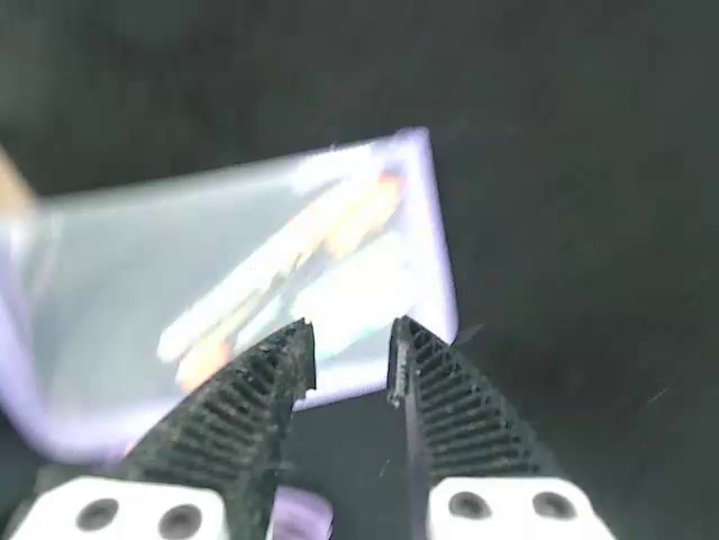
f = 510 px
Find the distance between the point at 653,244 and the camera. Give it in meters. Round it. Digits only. 0.30
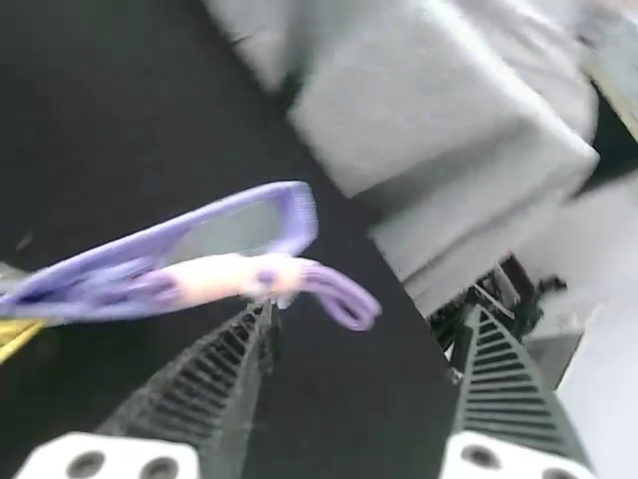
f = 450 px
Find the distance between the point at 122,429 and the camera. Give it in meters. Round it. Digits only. 0.08
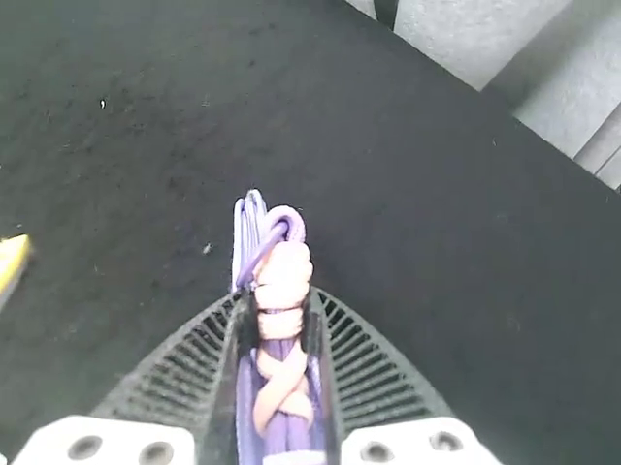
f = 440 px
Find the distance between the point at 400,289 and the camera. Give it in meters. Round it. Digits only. 0.36
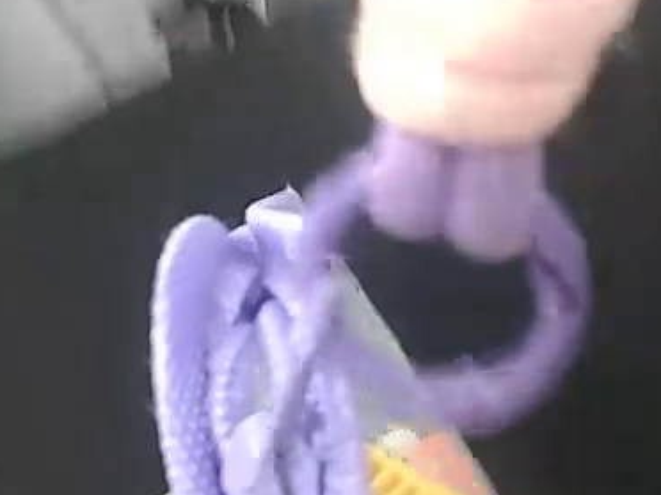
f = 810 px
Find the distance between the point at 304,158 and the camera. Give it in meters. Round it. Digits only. 0.41
